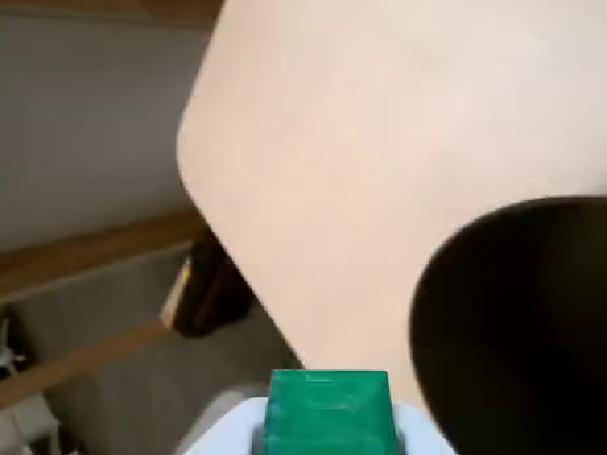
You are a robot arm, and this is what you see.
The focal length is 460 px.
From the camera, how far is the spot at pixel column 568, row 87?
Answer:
I'd estimate 8.9 in.
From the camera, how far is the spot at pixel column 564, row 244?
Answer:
I'd estimate 9.2 in.
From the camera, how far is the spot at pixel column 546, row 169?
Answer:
I'd estimate 9.3 in.
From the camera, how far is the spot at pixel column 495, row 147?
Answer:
I'd estimate 9.9 in.
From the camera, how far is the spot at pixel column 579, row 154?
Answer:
I'd estimate 8.9 in.
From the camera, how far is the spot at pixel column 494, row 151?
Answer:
I'd estimate 9.9 in.
